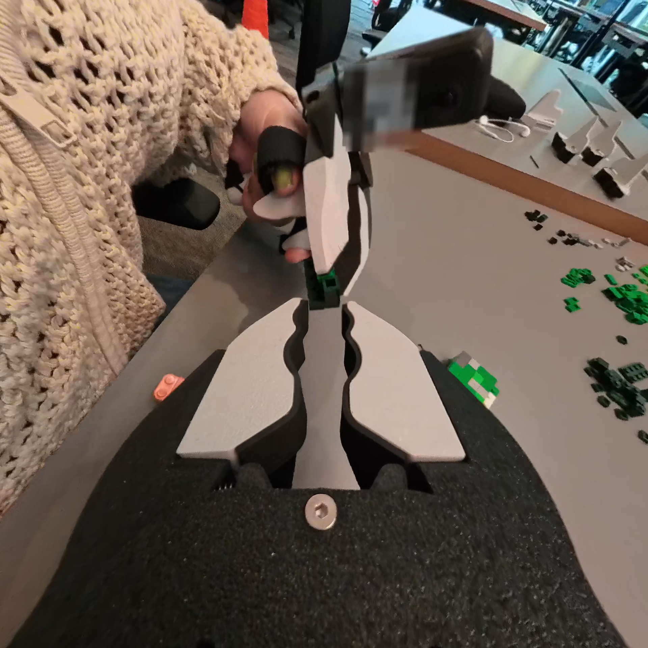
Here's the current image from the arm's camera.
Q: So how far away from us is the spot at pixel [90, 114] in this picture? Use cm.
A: 12.5 centimeters
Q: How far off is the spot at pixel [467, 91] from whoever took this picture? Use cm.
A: 16.7 centimeters
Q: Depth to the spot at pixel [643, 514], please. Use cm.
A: 19.3 centimeters
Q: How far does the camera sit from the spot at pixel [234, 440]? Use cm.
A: 6.5 centimeters
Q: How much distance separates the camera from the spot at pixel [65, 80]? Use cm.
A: 11.0 centimeters
